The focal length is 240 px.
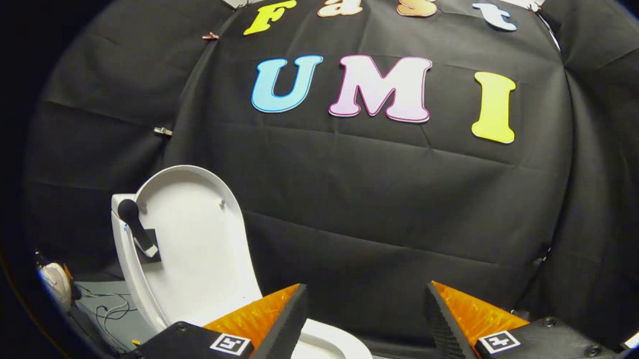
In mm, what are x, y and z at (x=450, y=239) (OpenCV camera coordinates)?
(412, 221, 649)

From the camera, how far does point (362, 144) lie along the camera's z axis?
2.609ft

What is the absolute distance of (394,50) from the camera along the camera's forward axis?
817mm

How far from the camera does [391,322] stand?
679 mm

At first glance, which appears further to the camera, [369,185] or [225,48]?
[225,48]

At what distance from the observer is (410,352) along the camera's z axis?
596mm

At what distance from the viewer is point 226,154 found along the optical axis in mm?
1049

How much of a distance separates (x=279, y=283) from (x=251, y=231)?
0.264 metres

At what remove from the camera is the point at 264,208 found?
916mm

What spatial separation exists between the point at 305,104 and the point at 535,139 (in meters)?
0.911

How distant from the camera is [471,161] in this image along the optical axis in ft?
2.159

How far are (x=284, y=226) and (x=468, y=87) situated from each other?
3.031 feet

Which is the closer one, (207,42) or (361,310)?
(361,310)

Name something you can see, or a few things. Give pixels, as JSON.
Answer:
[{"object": "black handle", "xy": [137, 228]}]

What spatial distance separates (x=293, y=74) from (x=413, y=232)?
2.925 ft

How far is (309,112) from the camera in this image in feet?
2.940

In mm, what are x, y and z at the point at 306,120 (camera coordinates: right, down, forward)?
(-55, -262, 894)

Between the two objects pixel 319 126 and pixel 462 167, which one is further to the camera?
pixel 319 126
